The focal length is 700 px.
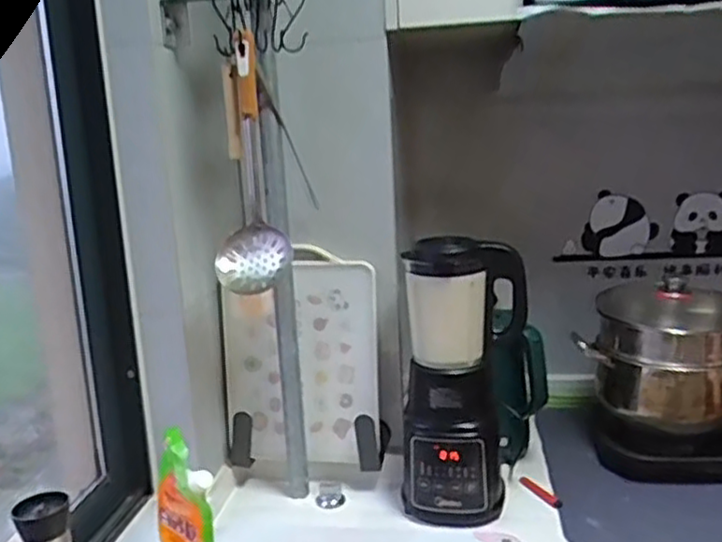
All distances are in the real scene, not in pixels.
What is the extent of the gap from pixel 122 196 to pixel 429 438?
598mm

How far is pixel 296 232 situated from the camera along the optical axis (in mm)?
1174

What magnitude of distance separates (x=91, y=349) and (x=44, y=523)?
34.7cm

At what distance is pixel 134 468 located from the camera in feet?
3.678

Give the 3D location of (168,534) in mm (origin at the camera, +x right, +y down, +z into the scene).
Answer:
(-251, 346, 920)

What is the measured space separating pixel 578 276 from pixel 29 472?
1.149 meters

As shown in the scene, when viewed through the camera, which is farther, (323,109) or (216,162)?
(323,109)

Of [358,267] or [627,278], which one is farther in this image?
[627,278]

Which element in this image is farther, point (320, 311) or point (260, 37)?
point (320, 311)

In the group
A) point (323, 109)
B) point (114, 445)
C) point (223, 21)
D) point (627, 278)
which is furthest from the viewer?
point (627, 278)

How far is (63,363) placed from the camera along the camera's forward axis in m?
1.130

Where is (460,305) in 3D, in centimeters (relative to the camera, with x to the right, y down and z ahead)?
(14.9, 5.1, 105.4)

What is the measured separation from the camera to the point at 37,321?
3.800 ft

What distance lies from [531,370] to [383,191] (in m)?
0.434

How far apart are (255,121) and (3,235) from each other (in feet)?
1.523

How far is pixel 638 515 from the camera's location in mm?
1102

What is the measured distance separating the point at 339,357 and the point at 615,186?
2.263ft

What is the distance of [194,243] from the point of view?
112.3 cm

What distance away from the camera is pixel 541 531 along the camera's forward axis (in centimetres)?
107.1

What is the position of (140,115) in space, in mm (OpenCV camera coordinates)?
(-326, -230, 1041)

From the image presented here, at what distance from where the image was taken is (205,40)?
3.391ft

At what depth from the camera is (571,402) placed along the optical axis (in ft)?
4.963

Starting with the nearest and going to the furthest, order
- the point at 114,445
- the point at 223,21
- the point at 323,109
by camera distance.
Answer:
1. the point at 223,21
2. the point at 114,445
3. the point at 323,109
